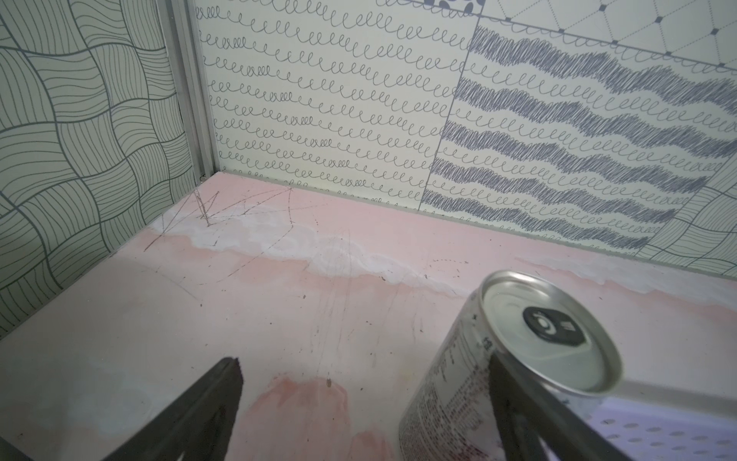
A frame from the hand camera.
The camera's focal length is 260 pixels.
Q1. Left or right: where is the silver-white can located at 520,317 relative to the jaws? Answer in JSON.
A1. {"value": "right"}

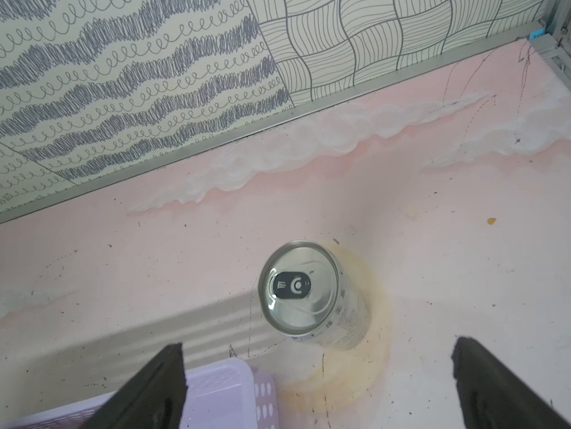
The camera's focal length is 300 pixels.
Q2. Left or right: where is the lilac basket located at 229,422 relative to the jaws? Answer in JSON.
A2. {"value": "left"}

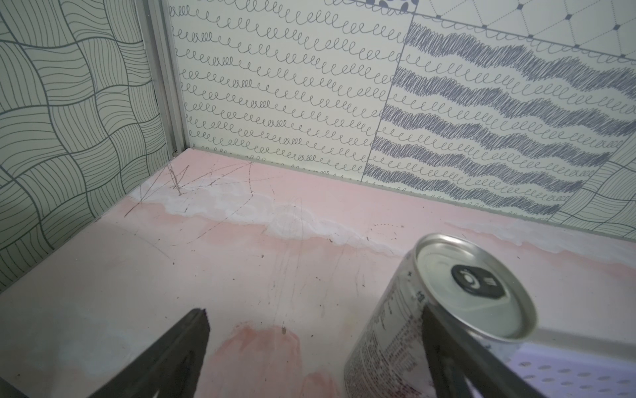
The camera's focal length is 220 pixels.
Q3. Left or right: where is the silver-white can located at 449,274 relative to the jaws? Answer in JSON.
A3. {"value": "right"}

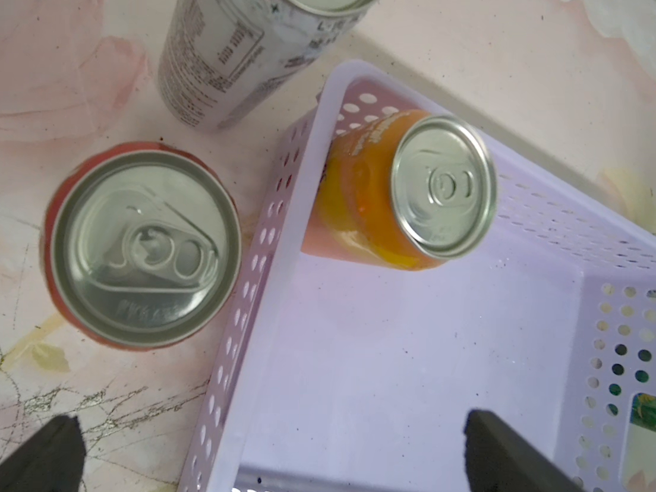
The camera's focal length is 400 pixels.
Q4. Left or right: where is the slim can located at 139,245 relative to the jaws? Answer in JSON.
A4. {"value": "left"}

